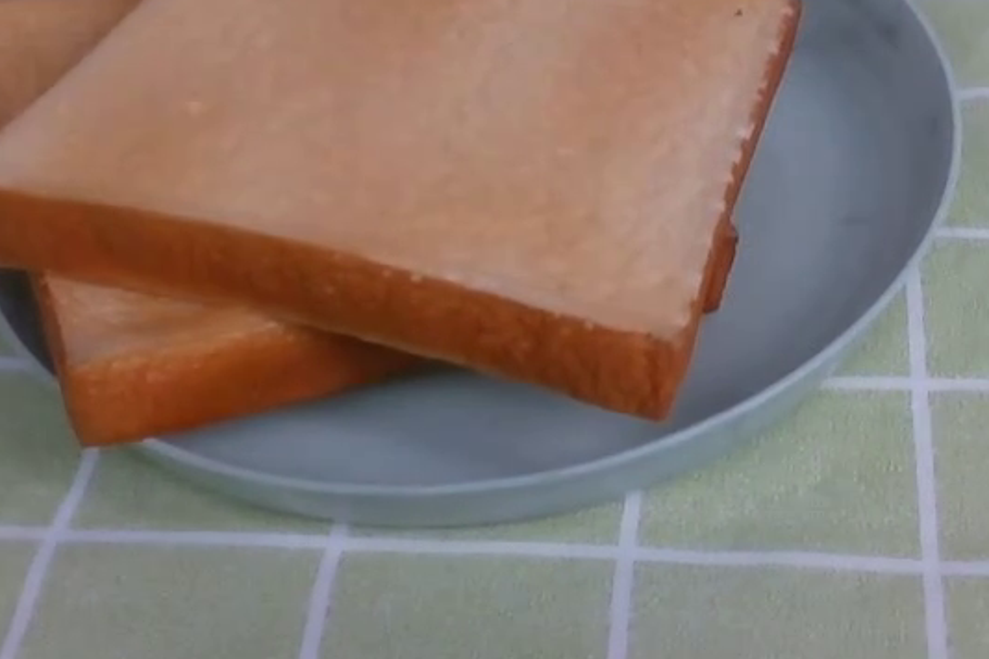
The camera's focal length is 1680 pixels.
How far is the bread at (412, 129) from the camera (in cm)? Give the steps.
True span ≈ 11.6 cm
Endpoints: (85, 52), (732, 205)
Apparent span = √((732 - 85)² + (205 - 52)²) = 665 px
Distance from the camera = focal length · true span / apparent span = 1680 · 11.6 / 665 = 29.3 cm
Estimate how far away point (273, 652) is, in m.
0.264
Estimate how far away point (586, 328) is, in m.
0.252
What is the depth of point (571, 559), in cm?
27.2
